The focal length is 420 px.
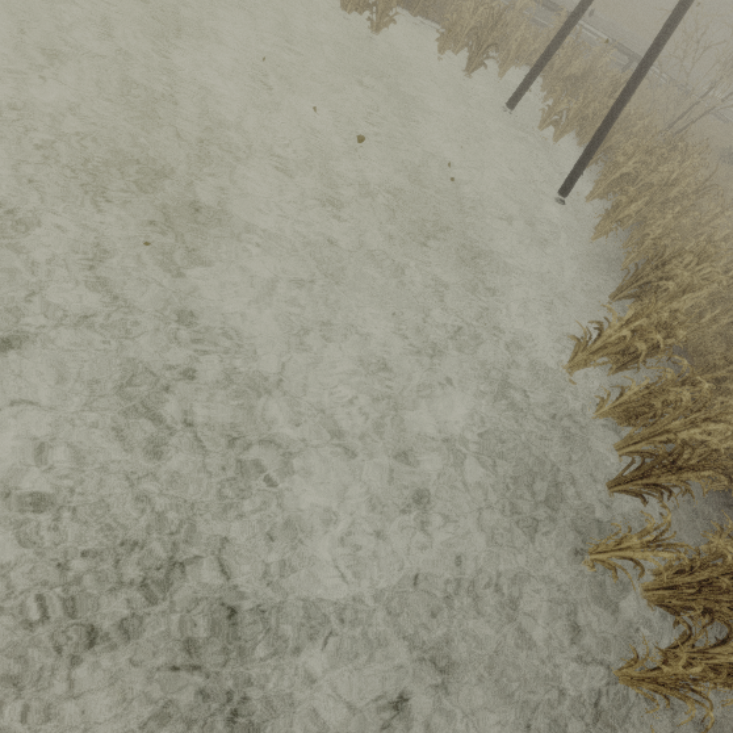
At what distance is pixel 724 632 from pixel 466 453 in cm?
458

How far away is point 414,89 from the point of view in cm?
1135

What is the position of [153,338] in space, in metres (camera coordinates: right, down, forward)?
(-2.53, -0.33, 4.97)

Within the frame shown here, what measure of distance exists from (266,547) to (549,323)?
665 cm

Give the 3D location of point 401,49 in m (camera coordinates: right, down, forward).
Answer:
(1.00, -9.10, 12.38)

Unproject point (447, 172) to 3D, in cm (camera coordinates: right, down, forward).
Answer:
(185, -442, 979)

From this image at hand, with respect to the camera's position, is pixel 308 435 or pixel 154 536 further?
pixel 308 435

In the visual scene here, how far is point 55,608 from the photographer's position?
3.40 metres

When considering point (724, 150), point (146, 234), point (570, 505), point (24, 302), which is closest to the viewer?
point (24, 302)

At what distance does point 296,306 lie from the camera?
605 centimetres

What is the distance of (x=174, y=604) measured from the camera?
3.72 m

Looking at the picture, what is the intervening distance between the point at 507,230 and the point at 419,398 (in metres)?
5.43

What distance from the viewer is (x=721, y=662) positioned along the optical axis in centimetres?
467

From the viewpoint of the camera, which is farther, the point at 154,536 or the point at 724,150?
the point at 724,150

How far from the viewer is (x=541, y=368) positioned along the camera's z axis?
746cm

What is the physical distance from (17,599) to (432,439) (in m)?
4.56

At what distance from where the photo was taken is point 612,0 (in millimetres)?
31098

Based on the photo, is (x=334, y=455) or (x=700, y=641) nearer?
(x=334, y=455)

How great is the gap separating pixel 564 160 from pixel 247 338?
11927mm

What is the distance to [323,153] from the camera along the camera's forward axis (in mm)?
8313

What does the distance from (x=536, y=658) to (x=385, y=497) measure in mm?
2491

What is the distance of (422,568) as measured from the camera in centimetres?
478

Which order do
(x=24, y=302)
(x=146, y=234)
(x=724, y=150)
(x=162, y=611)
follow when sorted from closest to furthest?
(x=162, y=611), (x=24, y=302), (x=146, y=234), (x=724, y=150)
